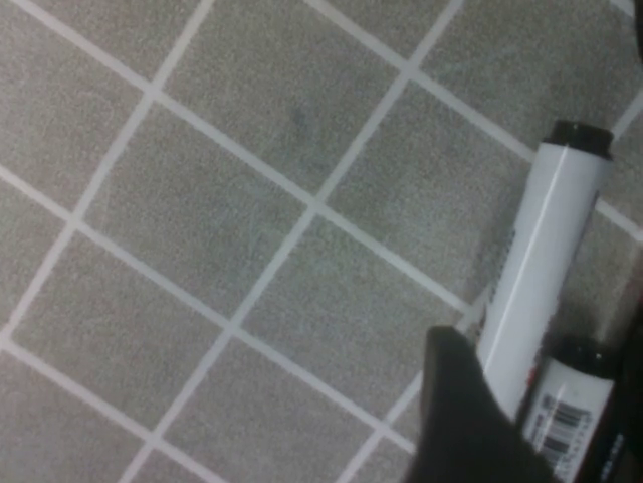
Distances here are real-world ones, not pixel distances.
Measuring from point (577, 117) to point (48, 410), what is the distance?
0.17m

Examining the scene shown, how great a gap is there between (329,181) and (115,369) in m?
0.08

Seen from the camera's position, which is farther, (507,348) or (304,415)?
(304,415)

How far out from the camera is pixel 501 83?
152mm

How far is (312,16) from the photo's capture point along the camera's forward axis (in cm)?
15.4

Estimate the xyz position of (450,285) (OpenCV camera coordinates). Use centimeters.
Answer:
(3.7, 1.0, 16.2)

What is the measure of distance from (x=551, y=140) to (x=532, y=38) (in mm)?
26

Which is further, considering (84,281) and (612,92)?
(84,281)

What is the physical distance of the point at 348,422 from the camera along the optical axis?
0.17 meters

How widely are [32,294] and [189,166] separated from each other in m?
0.06

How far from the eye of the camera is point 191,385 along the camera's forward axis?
173 mm

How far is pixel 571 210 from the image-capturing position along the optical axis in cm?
14.5

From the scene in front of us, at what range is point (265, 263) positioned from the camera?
166 mm

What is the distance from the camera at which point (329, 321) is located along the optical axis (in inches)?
6.56

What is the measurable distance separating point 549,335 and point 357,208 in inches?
2.38

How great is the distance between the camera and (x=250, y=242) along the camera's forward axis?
0.17 m

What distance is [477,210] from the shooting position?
0.518 ft

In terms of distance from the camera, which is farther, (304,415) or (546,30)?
(304,415)

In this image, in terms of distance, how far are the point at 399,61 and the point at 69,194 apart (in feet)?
0.31

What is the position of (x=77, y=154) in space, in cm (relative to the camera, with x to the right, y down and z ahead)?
(-6.4, -2.5, 16.5)

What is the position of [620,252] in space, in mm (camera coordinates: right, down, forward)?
(78, 1, 156)
